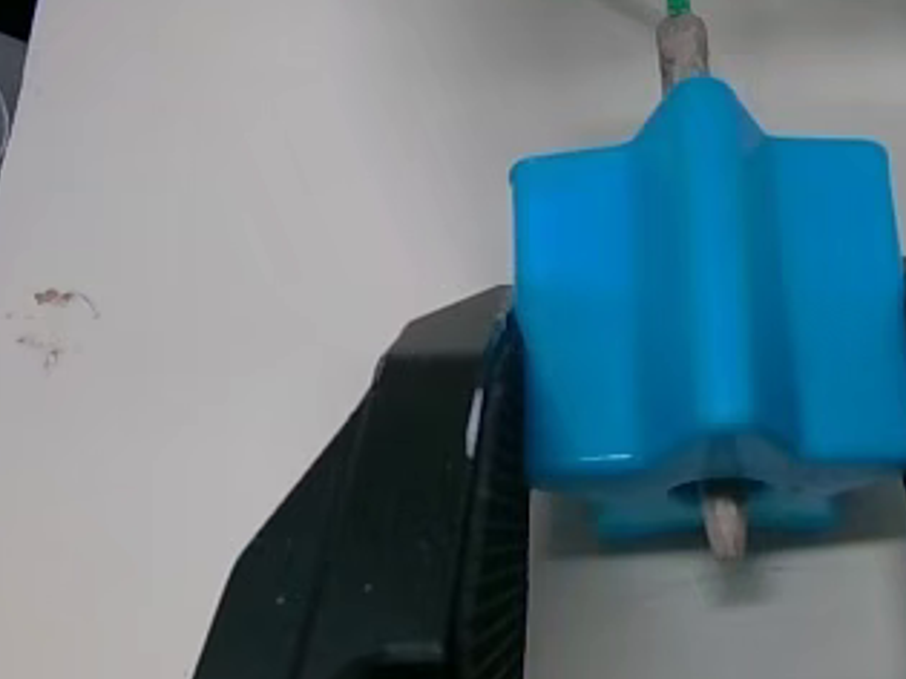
Q: the sky blue block at (714, 309) how wide
A: 3.0 centimetres.
Q: Range to the sky blue block at (714, 309)?
A: 7.9 centimetres.
